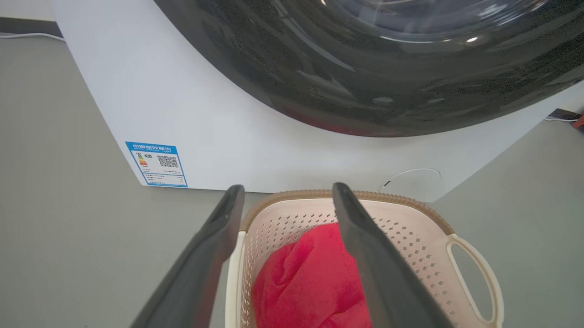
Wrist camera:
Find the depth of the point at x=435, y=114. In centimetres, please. approx. 23.4 cm
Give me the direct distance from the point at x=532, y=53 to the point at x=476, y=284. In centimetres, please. approx. 40.0 cm
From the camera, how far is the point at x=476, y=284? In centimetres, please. approx. 38.6 cm
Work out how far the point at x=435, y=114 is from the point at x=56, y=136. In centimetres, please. approx. 70.3 cm
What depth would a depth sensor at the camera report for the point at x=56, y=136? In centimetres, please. approx. 46.0 cm
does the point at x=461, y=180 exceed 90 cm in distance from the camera no
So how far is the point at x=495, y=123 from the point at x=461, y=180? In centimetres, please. approx. 15.8 cm
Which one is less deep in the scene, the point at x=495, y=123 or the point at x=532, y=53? the point at x=532, y=53
